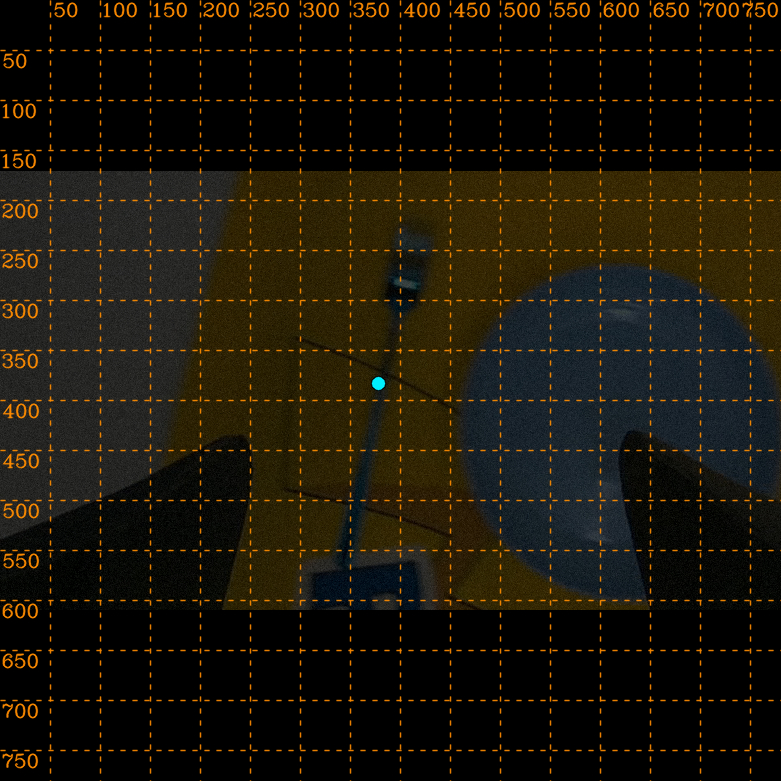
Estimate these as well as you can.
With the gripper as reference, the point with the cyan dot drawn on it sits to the left.
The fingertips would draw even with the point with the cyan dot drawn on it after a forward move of 166 millimetres.
